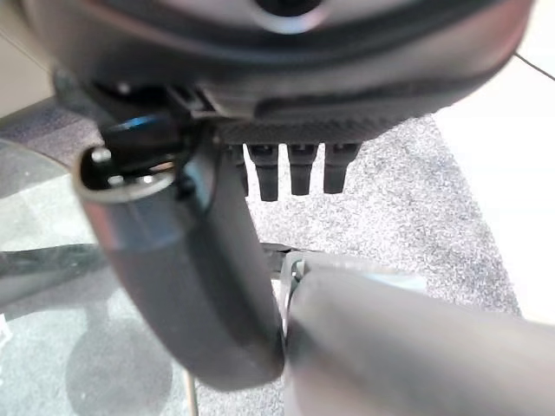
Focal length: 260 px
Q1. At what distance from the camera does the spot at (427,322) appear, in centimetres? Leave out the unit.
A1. 8.1

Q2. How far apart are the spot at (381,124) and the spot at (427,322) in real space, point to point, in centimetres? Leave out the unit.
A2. 6.2

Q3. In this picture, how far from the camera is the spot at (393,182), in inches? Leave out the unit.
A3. 18.5

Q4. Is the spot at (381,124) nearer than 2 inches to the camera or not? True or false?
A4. false

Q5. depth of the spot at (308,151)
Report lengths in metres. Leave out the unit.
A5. 0.114

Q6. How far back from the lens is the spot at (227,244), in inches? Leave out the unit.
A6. 2.7

